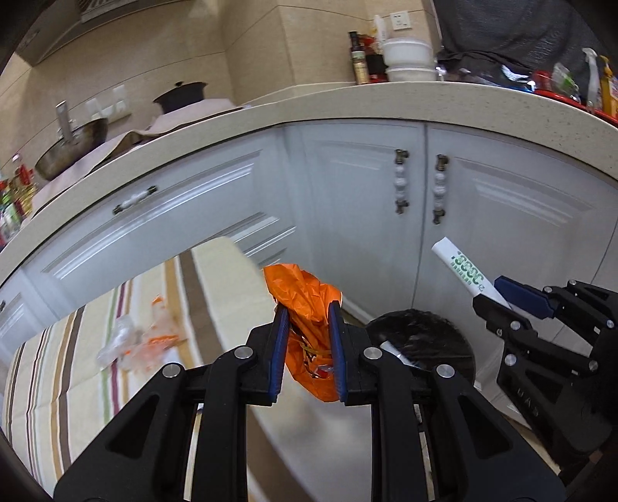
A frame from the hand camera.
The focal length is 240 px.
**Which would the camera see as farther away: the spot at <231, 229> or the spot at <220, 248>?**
spot at <231, 229>

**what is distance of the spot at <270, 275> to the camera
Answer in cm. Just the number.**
11.3

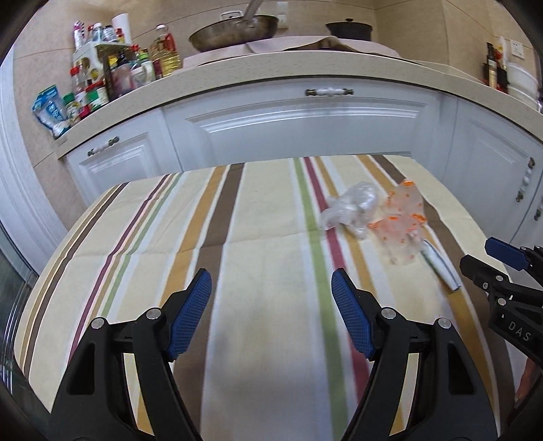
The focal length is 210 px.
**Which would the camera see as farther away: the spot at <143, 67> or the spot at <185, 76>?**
spot at <143, 67>

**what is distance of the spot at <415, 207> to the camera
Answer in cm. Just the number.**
19.2

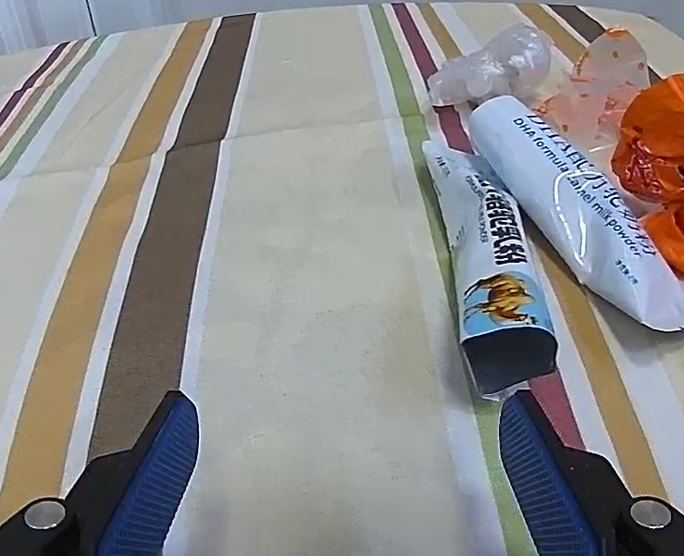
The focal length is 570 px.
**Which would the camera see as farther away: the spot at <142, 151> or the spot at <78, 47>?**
spot at <78, 47>

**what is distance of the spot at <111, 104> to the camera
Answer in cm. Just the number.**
34.7

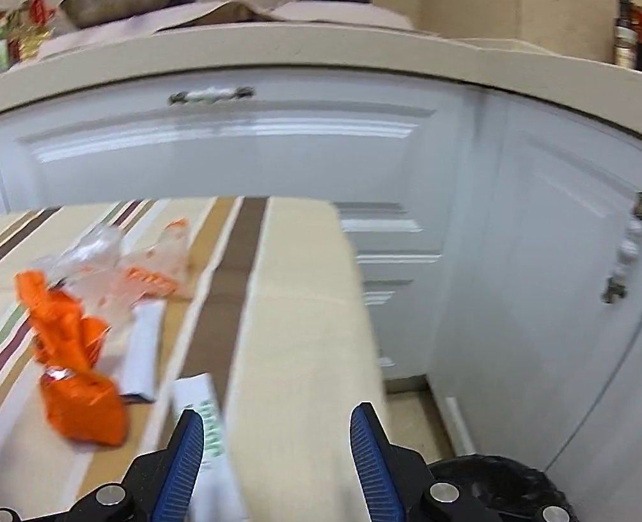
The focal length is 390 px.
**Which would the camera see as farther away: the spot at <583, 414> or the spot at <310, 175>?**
spot at <310, 175>

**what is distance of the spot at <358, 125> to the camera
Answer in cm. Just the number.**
57.5

